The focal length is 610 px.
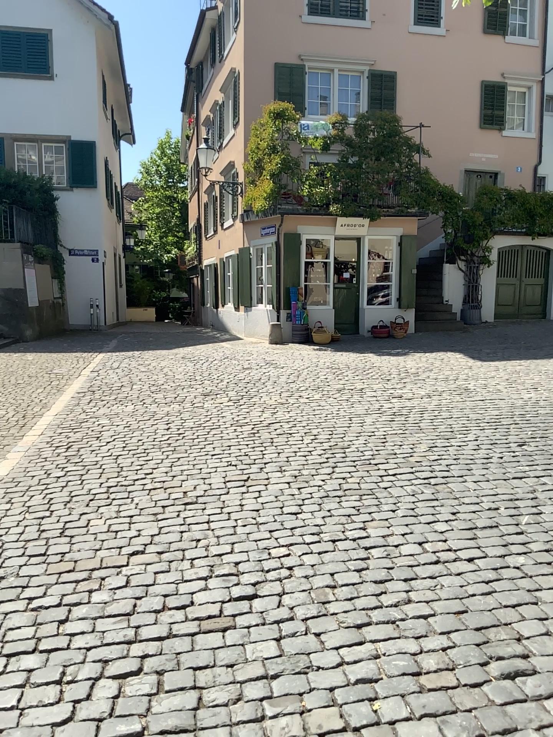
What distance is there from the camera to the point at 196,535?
3826 mm

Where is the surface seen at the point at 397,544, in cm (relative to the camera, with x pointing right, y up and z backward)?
(69, -103, -356)

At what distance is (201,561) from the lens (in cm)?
346

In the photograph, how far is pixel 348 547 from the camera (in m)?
3.54

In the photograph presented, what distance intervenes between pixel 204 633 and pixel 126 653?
13.5 inches

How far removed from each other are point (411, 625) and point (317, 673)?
21.4 inches

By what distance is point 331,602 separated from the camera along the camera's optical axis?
2961mm

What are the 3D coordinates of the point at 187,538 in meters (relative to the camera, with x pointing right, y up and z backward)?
(-0.56, -1.06, -3.80)

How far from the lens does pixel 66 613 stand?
2.94m

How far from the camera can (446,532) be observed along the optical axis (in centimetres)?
367

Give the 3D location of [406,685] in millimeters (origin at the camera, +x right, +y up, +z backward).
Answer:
(491, -1220, -2350)

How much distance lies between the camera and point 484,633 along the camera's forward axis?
2674 mm

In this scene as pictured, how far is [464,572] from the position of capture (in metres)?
3.20

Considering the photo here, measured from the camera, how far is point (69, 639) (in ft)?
8.93
